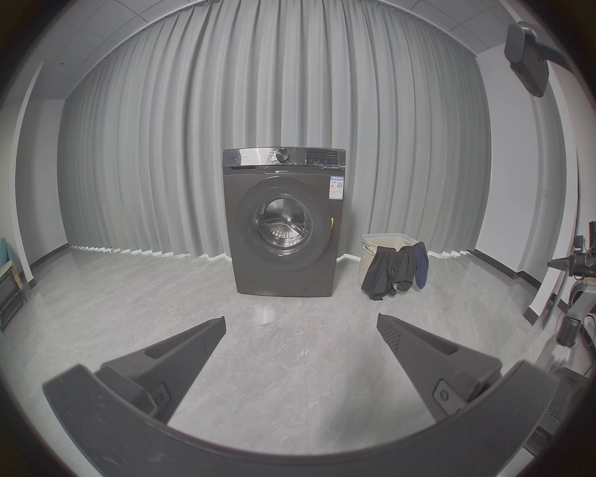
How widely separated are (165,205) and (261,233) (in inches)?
44.42

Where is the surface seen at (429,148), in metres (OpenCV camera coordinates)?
(1.227, -0.837, 1.113)

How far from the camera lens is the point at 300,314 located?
851 millimetres

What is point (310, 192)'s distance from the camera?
2.414 feet

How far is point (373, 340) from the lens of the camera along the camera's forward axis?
2.171ft

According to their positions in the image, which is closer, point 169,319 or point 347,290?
point 169,319

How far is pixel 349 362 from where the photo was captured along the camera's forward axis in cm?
56.7

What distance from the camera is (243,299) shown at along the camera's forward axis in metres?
0.946

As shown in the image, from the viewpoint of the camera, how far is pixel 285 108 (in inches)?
42.15

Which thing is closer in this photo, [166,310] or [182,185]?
[166,310]

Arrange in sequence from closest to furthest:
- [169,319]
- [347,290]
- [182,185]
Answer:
[169,319], [347,290], [182,185]

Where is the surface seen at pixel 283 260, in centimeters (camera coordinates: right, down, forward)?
(-7.1, 11.4, 84.5)

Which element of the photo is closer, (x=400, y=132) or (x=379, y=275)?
(x=379, y=275)

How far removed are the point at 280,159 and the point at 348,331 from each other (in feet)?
2.931

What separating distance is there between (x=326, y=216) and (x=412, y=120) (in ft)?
4.327

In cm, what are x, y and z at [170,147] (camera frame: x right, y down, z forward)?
(-112.8, -80.9, 109.0)

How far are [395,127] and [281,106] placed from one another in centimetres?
96.9

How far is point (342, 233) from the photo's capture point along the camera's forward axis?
4.581 ft

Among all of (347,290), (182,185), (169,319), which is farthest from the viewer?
(182,185)

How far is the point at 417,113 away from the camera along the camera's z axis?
3.487 feet

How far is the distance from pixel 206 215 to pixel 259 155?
889 millimetres

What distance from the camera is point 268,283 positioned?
36.76 inches

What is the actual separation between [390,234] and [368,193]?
0.399 metres
